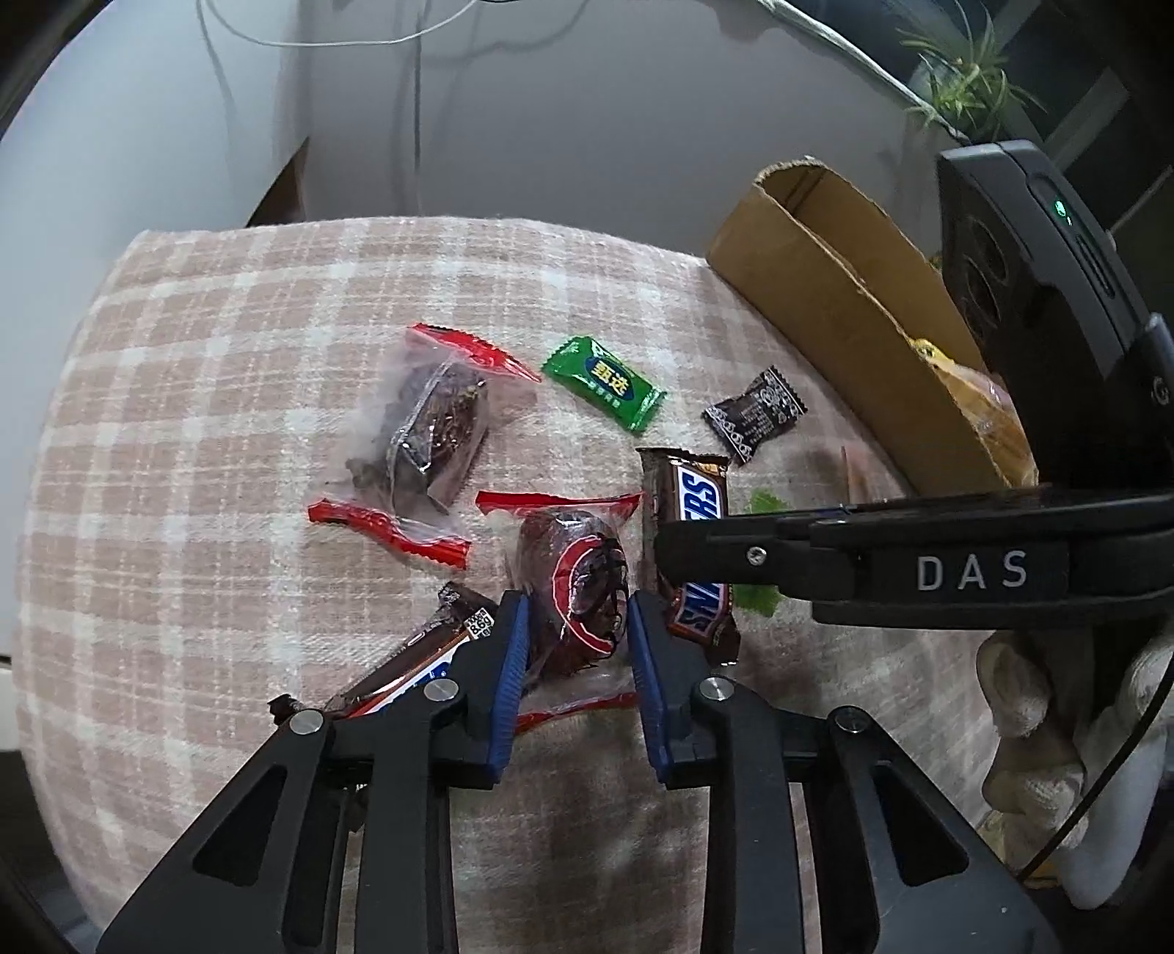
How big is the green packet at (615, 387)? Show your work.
Actual size ≈ 4.5 cm
Endpoints: (558, 348), (654, 414)
Size in the image = √((654 − 558)² + (414 − 348)²) = 116 px
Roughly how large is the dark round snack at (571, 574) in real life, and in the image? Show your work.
Actual size ≈ 4.3 cm
Endpoints: (571, 508), (571, 674)
Size in the image = 674 − 508 = 166 px
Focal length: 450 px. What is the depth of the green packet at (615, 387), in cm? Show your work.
Depth = focal length × actual size ÷ size in the image = 450 × 4.5 ÷ 116 = 17.5 cm
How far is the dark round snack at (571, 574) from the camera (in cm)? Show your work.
Depth = focal length × actual size ÷ size in the image = 450 × 4.3 ÷ 166 = 11.7 cm
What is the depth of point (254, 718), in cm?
9.7
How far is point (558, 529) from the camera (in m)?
0.117
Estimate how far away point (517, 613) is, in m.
0.103
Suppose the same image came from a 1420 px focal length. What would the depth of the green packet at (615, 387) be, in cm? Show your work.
Depth = focal length × actual size ÷ size in the image = 1420 × 4.5 ÷ 116 = 55.1 cm
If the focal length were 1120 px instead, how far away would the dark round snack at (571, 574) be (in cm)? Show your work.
Depth = focal length × actual size ÷ size in the image = 1120 × 4.3 ÷ 166 = 29.0 cm
